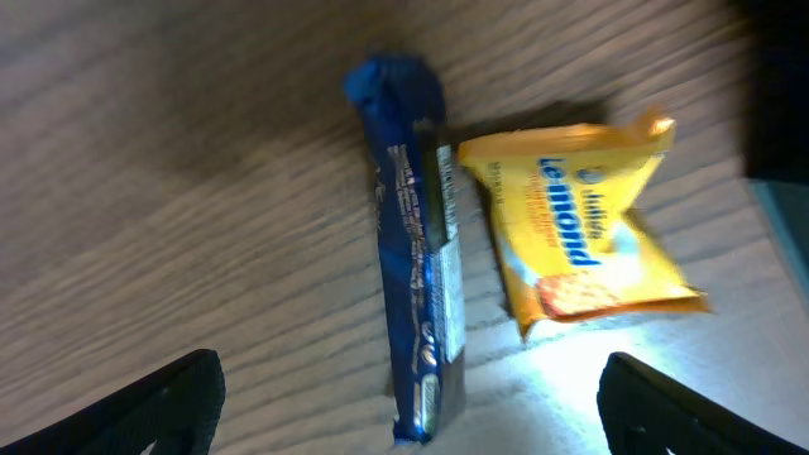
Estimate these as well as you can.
Seen from the camera, is the motion right or left when the hand shifts sideways from where the dark blue snack packet seen at 395,90 is to where the yellow cheese packet seen at 588,266 is?
right

To measure how far the yellow cheese packet seen at 588,266 is from the gripper, holding the tape's zero end at the yellow cheese packet seen at 588,266, which way would the tape run as seen from the camera, left or right?
left

